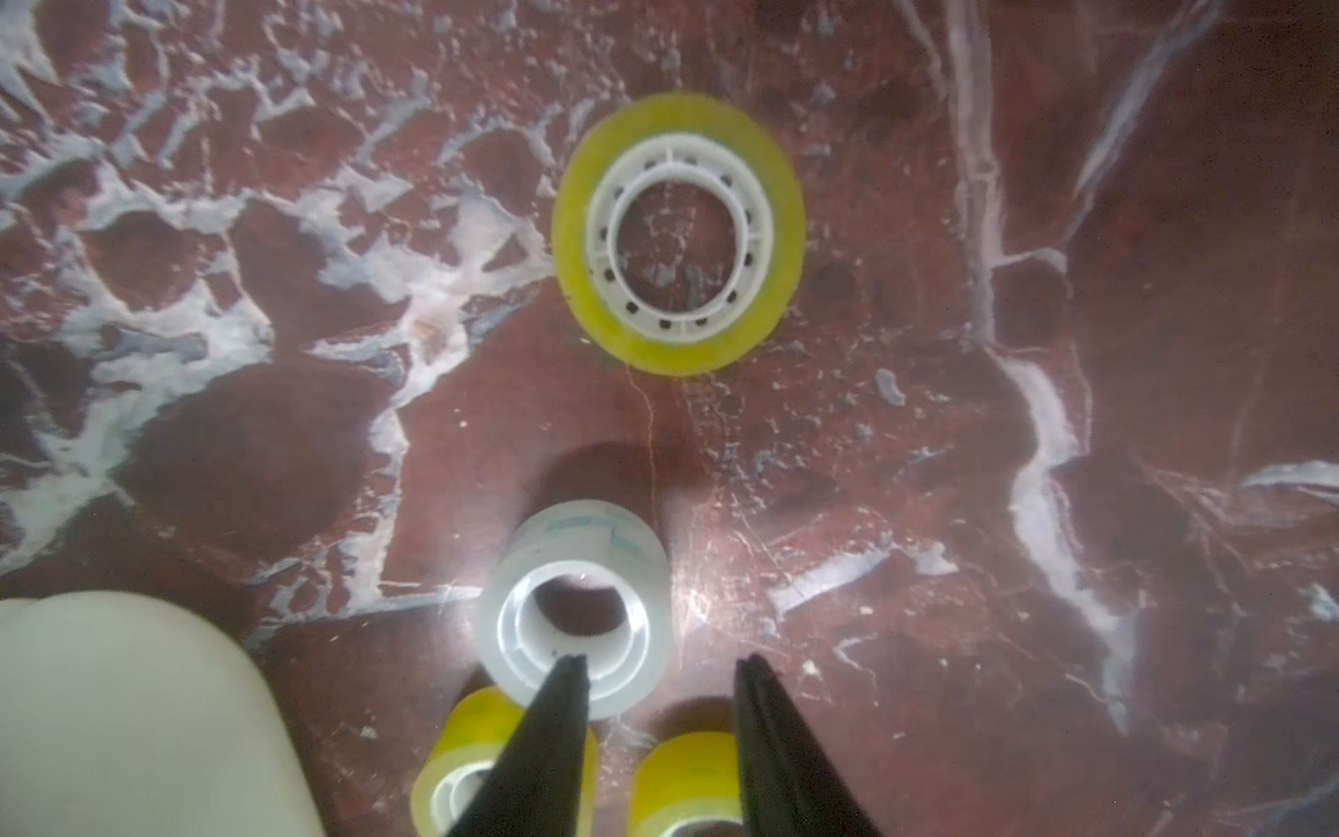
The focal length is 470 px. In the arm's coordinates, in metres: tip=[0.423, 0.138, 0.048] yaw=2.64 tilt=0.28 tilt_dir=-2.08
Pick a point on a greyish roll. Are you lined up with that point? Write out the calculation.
Greyish roll: pixel (579, 537)
Where the gripper would land: (662, 632)
Offset right in the image ≈ -0.020 m
Offset up in the image ≈ 0.021 m
Image right, in the arm's axes = (cos(yaw), sin(yaw)) = (cos(2.64), sin(2.64)) = (-0.877, 0.481)
Image up, in the arm's axes = (-sin(yaw), cos(yaw)) = (-0.481, -0.877)
Move = offset right · image right + offset up · image up = -0.020 · (-0.877, 0.481) + 0.021 · (-0.481, -0.877) = (0.007, -0.028) m
New position = tip + move = (0.423, 0.138) + (0.007, -0.028) = (0.430, 0.110) m
Distance to move = √(0.007² + (-0.028)²) = 0.029 m
Lined up (within 0.02 m)? 0.029 ≥ 0.02, so no
